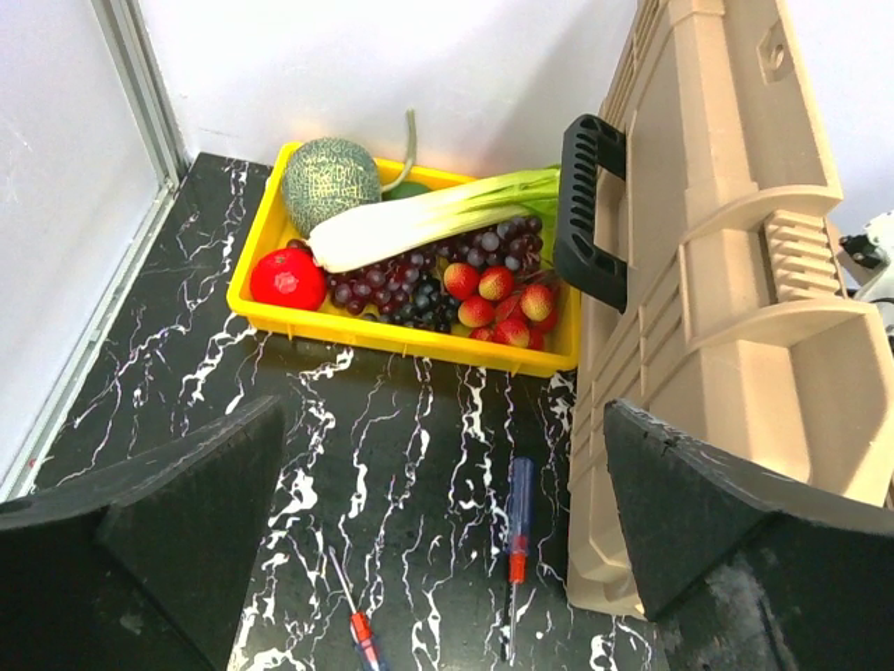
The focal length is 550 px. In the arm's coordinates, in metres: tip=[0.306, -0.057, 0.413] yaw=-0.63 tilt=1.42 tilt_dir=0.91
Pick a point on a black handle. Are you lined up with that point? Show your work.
Black handle: at (588, 210)
Going straight down, the gripper lands at: (364, 593)
Gap right in the picture: about 0.103 m
Gap up in the picture: about 0.179 m
Picture right, in the arm's axes = (cos(yaw), sin(yaw)) = (cos(-0.63), sin(-0.63)) = (0.808, -0.589)
Picture up, in the arm's axes = (-sin(yaw), cos(yaw)) = (0.589, 0.808)
Move = gap right * picture right + gap up * picture up = 0.103 * (0.808, -0.589) + 0.179 * (0.589, 0.808) = (0.189, 0.084) m
Target = tip + move = (0.306, -0.057) + (0.189, 0.084) = (0.495, 0.027) m
Distance to move = sqrt(0.189^2 + 0.084^2) = 0.207 m
Lined up (within 0.02 m)? 0.207 >= 0.02, so no
